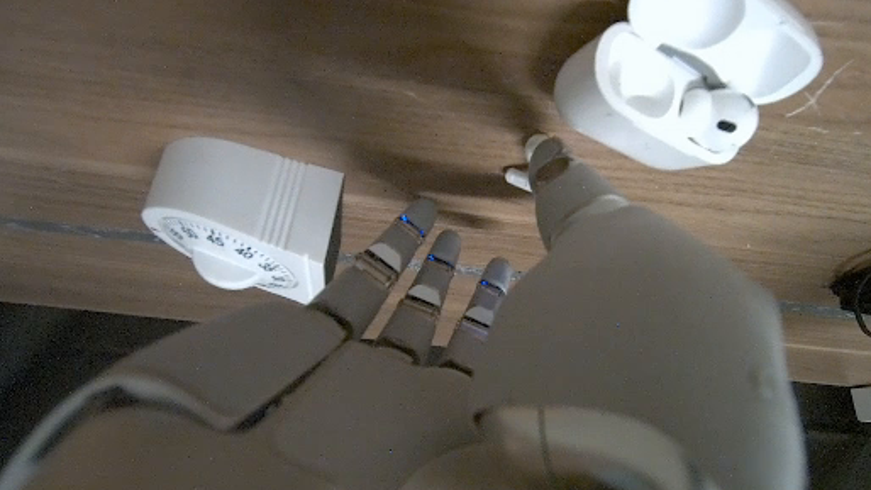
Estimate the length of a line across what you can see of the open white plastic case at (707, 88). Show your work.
Real size ≈ 4.7 cm
Edge pixels: (628, 20), (755, 129)
Apparent size = sqrt((755 - 628)^2 + (129 - 20)^2) = 167 px
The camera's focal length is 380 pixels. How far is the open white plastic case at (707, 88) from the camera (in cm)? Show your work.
Distance from the camera = focal length * real size / apparent size = 380 * 4.7 / 167 = 10.7 cm
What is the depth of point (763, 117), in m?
0.137
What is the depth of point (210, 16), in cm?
11.8
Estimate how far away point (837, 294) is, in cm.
25.9
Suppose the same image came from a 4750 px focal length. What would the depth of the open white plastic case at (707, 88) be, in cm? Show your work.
Distance from the camera = focal length * real size / apparent size = 4750 * 4.7 / 167 = 133.7 cm
